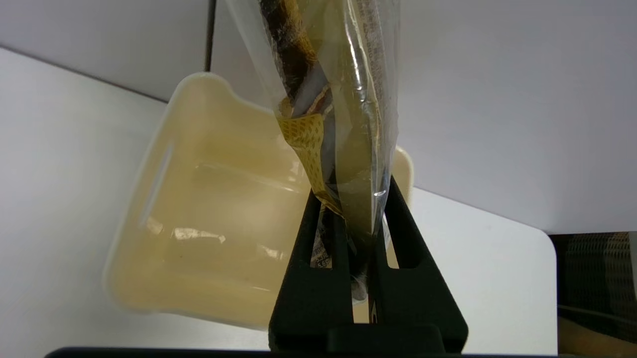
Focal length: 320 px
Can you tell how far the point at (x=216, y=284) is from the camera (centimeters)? around 23.8 cm
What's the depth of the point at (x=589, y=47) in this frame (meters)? around 0.128 m
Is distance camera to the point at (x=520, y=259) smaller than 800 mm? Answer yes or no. yes
